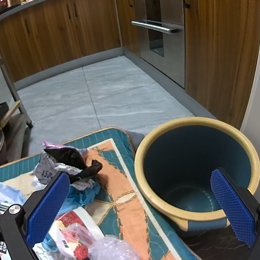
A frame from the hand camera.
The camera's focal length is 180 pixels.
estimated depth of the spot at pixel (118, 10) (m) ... 1.302
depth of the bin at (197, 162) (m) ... 0.456
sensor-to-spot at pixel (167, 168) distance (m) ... 0.470
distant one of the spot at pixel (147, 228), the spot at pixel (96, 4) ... spot at pixel (96, 4)
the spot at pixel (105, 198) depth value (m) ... 0.319
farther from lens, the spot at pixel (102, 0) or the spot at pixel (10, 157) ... spot at pixel (102, 0)
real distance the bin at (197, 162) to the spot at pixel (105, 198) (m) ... 0.274
